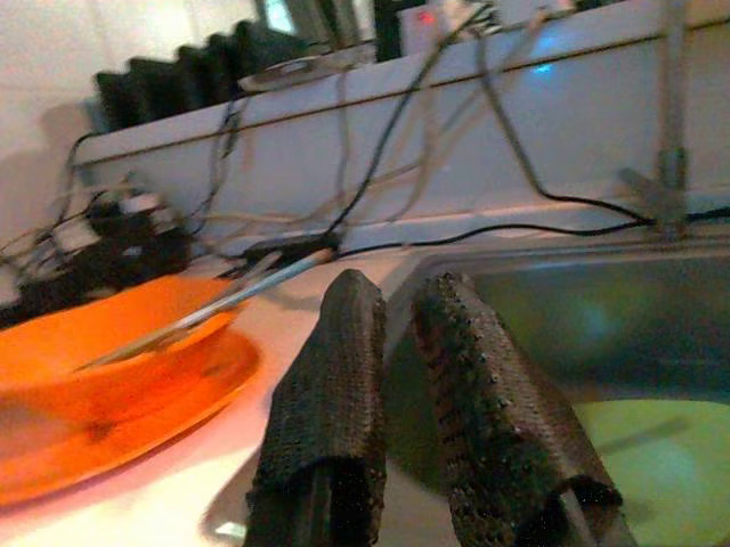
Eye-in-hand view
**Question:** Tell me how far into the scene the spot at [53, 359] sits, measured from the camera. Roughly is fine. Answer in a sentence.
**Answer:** Along the camera's viewing axis, the spot at [53, 359] is 36 cm out.

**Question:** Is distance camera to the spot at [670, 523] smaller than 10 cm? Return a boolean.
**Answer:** False

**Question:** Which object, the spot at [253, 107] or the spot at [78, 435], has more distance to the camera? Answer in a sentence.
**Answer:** Of the spot at [253, 107] and the spot at [78, 435], the one sitting further away is the spot at [253, 107].

